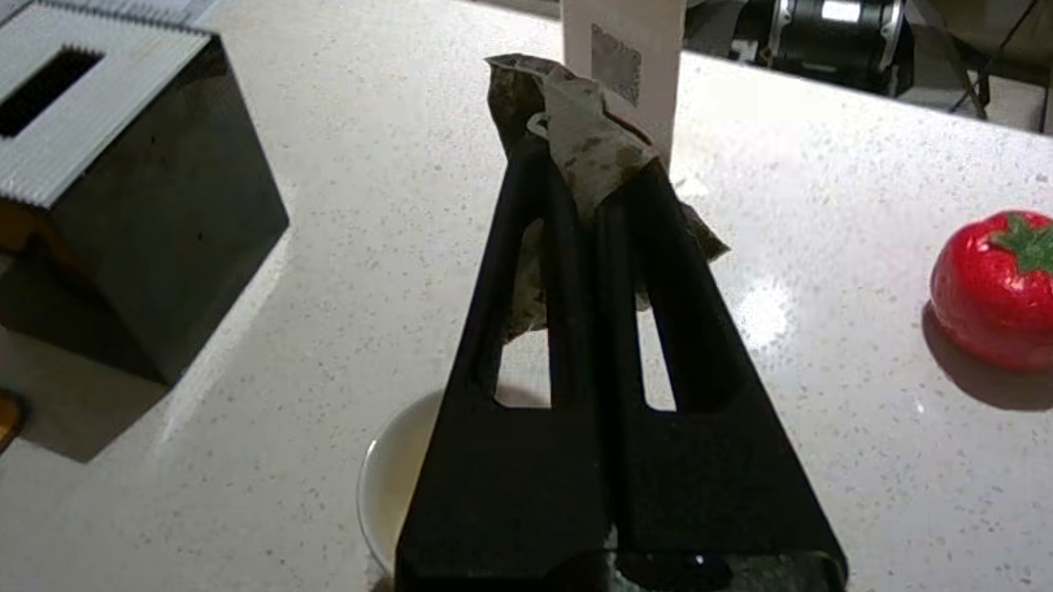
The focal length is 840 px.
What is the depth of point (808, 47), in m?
1.307
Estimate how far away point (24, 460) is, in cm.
44.7
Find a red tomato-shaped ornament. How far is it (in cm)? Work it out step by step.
Position in the image: (1019, 294)
Edges: (983, 360), (1052, 221)
Apparent size = √((1052 - 983)² + (360 - 221)²) = 155 px
Real size ≈ 7.8 cm
Depth = focal length · real size / apparent size = 840 · 7.8 / 155 = 42.3 cm
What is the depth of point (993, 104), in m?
1.682
